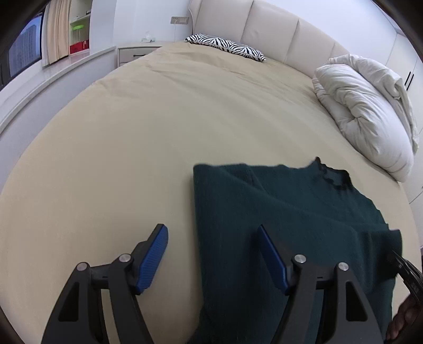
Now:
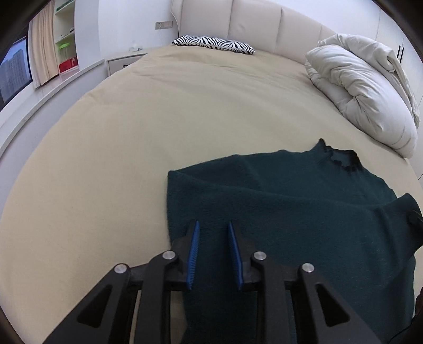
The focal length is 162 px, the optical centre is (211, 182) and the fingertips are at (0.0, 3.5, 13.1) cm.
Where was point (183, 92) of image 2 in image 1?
[193, 95]
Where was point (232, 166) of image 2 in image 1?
[240, 173]
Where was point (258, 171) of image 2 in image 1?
[261, 181]
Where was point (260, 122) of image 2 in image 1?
[262, 135]
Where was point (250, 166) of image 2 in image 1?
[255, 175]
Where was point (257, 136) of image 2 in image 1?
[259, 148]
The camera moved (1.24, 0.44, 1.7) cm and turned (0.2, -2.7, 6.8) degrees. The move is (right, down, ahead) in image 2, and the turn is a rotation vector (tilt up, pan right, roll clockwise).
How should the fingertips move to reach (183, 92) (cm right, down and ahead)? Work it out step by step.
Same point in image 1: (193, 95)
Lens distortion: too large to triangulate
Depth: about 26.1 cm
Right of the camera: about -5.3 cm
Down from the camera: about -16.7 cm
Offset = (right, down, depth) - fingertips = (-5.3, -16.7, 26.1) - (0.0, 3.5, 13.1) = (-5.3, -20.2, 13.0) cm
Between the fingers? no
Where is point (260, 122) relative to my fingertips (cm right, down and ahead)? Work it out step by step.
Same point in image 1: (262, 135)
Lens distortion: small
Corrected for the turn = (262, 135) rotated by (-0.2, 2.7, -6.8) degrees = (264, 129)
Parallax in y = 129 - 122 = 7 px, too small to triangulate
Depth: about 22.4 cm
Right of the camera: about 7.2 cm
Down from the camera: about -9.1 cm
Offset = (right, down, depth) - fingertips = (7.2, -9.1, 22.4) - (0.0, 3.5, 13.1) = (7.2, -12.6, 9.3) cm
Between the fingers? no
